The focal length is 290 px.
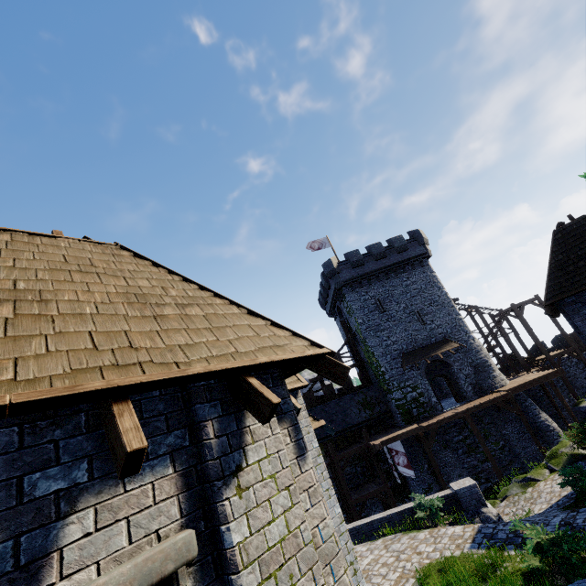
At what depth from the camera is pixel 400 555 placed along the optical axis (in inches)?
392

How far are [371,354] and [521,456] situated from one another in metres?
13.5

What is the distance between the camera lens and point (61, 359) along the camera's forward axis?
251cm

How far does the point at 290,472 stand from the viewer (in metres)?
3.42

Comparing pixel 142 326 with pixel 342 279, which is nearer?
pixel 142 326

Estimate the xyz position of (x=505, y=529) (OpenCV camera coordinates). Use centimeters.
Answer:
(673, 748, 927)

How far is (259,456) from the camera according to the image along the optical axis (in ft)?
10.7

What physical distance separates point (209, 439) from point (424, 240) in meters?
32.5

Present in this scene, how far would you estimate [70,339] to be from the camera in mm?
2762

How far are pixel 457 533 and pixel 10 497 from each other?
505 inches

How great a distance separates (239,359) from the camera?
3.50 meters

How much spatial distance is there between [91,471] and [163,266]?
11.3 ft

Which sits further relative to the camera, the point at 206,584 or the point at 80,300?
the point at 80,300

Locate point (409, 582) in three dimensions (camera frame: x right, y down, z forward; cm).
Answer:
(339, 841, 850)

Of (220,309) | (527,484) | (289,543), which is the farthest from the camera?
(527,484)

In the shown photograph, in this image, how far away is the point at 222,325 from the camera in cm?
411

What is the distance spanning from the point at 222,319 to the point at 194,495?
214 cm

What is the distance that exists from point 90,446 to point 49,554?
701 mm

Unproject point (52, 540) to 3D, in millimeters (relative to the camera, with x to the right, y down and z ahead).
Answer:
(-1756, 1809, 2141)

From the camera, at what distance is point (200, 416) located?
10.2 feet

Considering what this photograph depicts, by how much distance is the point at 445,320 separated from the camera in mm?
28625

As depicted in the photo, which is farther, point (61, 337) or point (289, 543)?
point (289, 543)

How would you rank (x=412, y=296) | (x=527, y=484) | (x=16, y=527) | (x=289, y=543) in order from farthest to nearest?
(x=412, y=296) → (x=527, y=484) → (x=289, y=543) → (x=16, y=527)
